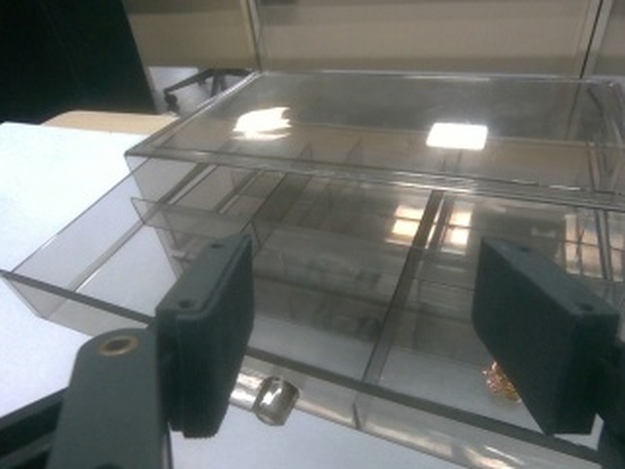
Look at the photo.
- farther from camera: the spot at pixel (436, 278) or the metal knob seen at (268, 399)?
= spot at pixel (436, 278)
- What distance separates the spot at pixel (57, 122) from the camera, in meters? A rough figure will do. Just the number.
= 0.64
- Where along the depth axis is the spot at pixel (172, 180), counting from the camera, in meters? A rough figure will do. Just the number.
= 0.22
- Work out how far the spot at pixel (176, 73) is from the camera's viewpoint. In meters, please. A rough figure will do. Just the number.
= 2.55
